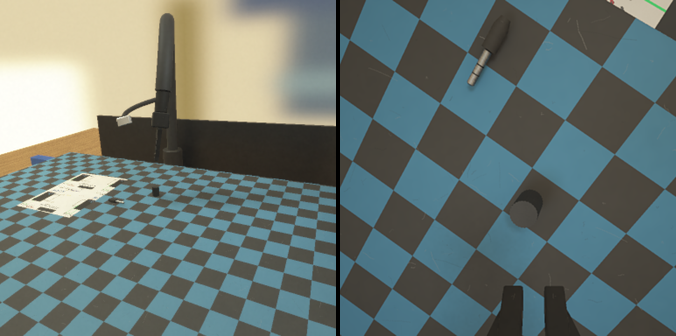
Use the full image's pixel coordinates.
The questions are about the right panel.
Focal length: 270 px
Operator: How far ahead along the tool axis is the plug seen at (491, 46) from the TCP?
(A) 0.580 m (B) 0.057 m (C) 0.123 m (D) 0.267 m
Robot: C
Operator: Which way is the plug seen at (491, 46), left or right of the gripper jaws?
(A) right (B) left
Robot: B
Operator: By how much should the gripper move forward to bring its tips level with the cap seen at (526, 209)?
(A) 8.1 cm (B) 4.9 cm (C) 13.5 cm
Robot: A
